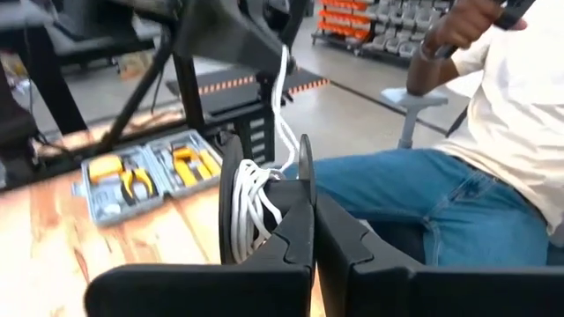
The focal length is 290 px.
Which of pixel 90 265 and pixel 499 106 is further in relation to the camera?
pixel 499 106

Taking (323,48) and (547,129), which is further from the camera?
(323,48)

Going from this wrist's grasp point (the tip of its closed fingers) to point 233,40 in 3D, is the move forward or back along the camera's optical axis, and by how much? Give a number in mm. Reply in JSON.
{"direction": "forward", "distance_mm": 89}

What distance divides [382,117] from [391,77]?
3.203 ft

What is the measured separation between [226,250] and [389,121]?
2376 millimetres

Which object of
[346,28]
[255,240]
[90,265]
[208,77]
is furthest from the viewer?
[346,28]

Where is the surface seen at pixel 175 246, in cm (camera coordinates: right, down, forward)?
(-17.6, 13.8, 46.2)

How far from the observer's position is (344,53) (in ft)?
12.39

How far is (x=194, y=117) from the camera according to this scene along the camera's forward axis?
72.1 centimetres

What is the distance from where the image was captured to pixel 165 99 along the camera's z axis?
2683 millimetres

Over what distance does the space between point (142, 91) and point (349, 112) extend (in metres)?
2.02

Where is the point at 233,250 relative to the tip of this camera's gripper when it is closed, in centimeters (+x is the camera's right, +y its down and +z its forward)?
(-3.1, 1.7, 0.6)

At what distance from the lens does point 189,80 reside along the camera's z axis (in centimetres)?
66.6

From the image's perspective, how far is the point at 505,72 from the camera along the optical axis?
705 millimetres

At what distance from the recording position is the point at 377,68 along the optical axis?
3.32 meters

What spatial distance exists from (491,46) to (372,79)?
2.38m

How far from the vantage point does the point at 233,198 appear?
4.68 inches

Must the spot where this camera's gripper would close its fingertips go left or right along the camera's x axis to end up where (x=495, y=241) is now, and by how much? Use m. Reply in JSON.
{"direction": "right", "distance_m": 0.432}

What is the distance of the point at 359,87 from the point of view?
287.1 centimetres

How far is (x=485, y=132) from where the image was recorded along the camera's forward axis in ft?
2.45

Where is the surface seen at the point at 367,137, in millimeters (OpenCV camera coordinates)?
(610, -174, 2107)

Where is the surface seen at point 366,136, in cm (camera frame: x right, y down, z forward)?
(61.0, -18.9, 213.0)

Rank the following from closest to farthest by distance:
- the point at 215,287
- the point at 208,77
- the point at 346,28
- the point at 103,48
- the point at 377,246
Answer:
the point at 215,287 → the point at 377,246 → the point at 103,48 → the point at 208,77 → the point at 346,28

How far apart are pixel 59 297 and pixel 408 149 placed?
81.6cm

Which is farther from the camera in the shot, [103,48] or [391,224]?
[103,48]

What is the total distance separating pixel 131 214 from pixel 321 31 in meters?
4.08

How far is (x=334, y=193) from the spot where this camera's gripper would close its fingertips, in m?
0.62
